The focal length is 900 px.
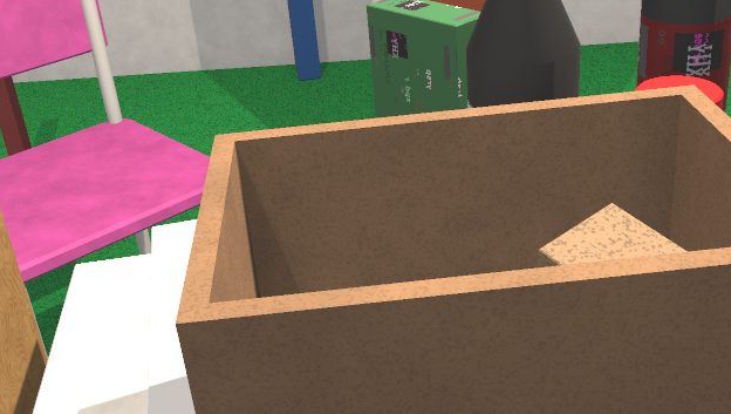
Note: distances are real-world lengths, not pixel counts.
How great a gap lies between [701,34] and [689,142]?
8.67 inches

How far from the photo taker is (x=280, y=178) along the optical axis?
21.99 inches

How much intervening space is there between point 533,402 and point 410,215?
0.625 ft

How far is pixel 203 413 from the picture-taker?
1.323 feet

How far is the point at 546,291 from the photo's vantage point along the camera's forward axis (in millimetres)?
384

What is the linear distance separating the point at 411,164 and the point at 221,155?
11.8 cm

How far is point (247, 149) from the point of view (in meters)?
0.548

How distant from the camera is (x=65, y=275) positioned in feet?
7.159

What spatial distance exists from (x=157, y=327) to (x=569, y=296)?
0.383m

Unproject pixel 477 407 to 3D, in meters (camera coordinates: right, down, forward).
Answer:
(0.051, 0.092, 0.412)

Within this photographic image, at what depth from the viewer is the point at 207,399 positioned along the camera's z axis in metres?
0.400

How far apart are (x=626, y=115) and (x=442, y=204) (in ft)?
0.414

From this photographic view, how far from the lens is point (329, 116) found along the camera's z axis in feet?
9.581

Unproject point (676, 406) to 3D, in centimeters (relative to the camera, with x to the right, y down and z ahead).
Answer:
(14.5, 9.3, 41.9)

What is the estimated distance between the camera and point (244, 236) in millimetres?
543

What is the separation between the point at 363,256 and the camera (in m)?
0.589

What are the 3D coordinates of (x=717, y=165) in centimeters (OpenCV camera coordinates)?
(19.9, -2.3, 50.7)
